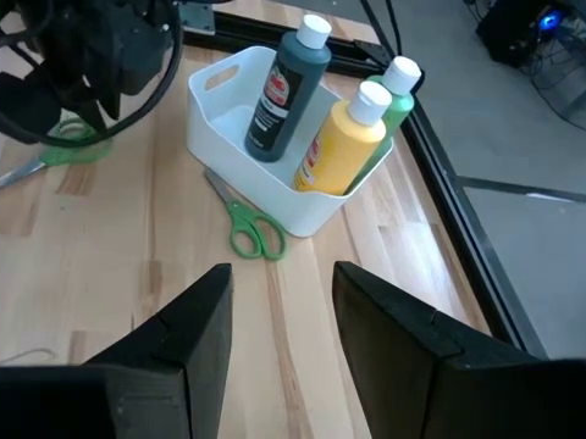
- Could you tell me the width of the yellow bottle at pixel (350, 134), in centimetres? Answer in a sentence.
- A gripper closing on the yellow bottle at pixel (350, 134) needs an opening of about 4.6 cm.
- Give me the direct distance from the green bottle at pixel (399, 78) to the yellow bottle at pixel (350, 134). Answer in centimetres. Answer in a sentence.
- As the crow flies, the green bottle at pixel (399, 78) to the yellow bottle at pixel (350, 134) is 8.3 cm.
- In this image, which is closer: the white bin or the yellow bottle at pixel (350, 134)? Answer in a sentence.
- Looking at the white bin and the yellow bottle at pixel (350, 134), the camera sits closer to the yellow bottle.
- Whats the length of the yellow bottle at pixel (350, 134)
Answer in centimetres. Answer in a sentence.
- The actual length of the yellow bottle at pixel (350, 134) is close to 10.1 cm.
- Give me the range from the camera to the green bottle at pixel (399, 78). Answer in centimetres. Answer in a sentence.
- The green bottle at pixel (399, 78) lies at roughly 34.2 cm from the camera.
